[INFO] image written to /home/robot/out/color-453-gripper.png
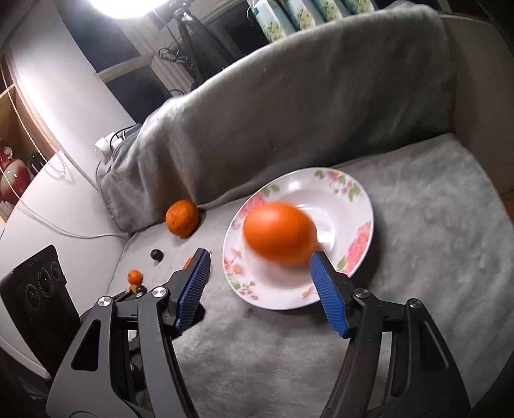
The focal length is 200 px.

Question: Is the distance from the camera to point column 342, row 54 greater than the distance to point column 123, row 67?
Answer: no

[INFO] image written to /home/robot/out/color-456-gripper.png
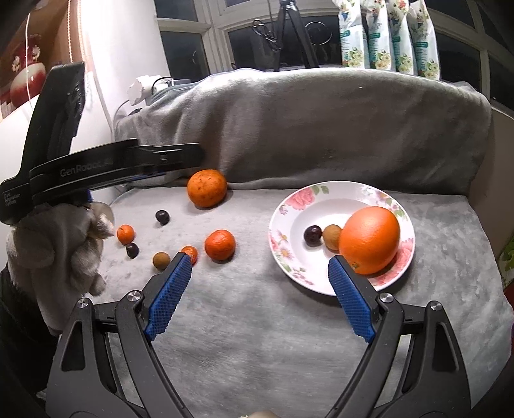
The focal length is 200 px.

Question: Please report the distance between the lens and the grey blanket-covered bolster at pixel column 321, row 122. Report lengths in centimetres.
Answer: 26.2 centimetres

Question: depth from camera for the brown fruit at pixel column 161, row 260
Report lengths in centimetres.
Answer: 24.2 centimetres

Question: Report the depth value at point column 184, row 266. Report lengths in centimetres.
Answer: 10.2 centimetres

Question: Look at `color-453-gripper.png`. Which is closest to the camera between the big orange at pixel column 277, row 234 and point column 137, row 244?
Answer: the big orange at pixel column 277, row 234

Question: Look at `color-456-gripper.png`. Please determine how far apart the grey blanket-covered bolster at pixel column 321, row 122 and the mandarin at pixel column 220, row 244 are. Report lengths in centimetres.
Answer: 21.9 centimetres

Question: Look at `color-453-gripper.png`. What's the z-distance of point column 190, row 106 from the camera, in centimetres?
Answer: 24.8 centimetres

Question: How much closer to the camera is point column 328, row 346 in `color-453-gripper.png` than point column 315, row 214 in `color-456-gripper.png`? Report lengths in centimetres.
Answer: 13.6 centimetres

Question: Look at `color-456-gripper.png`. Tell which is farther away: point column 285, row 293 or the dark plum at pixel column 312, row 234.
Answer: the dark plum at pixel column 312, row 234

